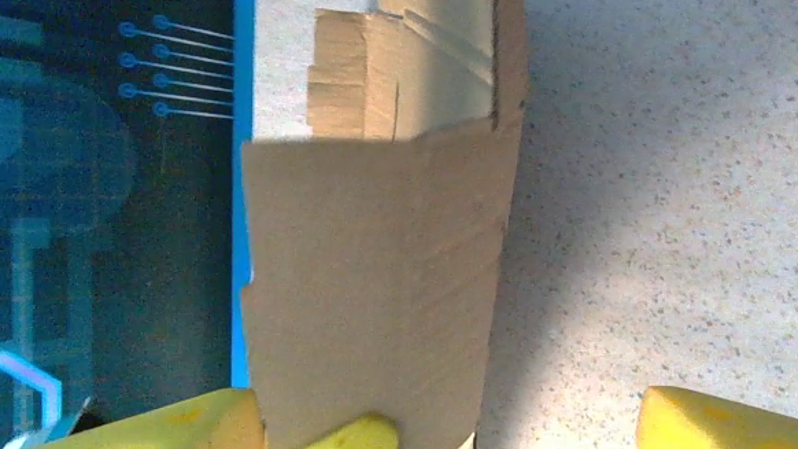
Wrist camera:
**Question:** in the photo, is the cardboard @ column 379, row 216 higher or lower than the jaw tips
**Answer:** Higher

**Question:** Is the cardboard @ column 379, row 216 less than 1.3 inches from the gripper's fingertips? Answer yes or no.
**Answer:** No

